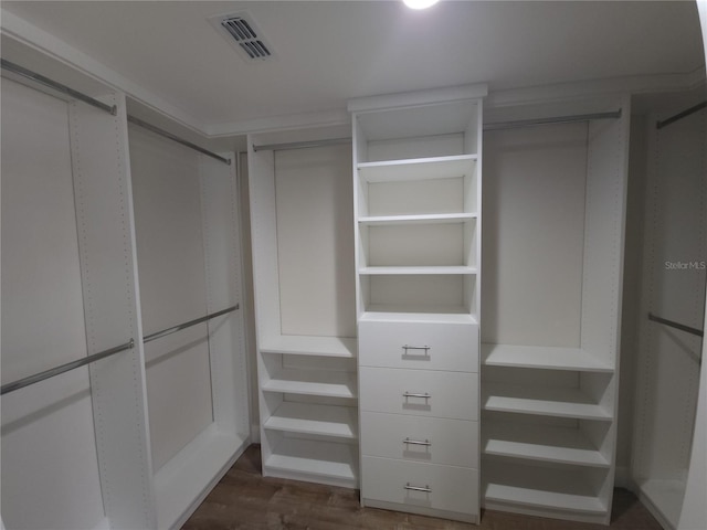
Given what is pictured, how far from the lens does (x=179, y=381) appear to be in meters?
2.03

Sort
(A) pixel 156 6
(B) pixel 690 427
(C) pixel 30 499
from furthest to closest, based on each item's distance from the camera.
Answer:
(B) pixel 690 427 > (C) pixel 30 499 > (A) pixel 156 6

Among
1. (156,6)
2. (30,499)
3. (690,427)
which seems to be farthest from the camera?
(690,427)

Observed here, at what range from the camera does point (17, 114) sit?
3.98 feet

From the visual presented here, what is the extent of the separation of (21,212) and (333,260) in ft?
5.12

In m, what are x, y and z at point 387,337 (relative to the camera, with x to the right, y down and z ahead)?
(0.19, 0.41, 1.64)

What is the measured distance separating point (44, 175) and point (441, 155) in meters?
2.10

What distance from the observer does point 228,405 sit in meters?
2.35

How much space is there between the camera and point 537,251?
185cm

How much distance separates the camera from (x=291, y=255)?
2193 mm

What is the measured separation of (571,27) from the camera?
1.09m

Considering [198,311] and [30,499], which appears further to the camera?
[198,311]

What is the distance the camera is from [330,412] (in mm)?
2115

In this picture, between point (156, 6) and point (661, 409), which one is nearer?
point (156, 6)

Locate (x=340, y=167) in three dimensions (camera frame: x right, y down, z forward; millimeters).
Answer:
(-91, -703, 2078)

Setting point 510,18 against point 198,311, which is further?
point 198,311

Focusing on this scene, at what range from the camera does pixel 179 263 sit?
2.02 metres

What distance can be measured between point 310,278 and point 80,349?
1315mm

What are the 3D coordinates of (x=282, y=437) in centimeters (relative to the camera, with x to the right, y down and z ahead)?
(-55, 133, 222)

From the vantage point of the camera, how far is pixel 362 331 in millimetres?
1660

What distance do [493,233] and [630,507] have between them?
1790 millimetres

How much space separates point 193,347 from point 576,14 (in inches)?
108

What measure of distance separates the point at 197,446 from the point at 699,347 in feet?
10.8
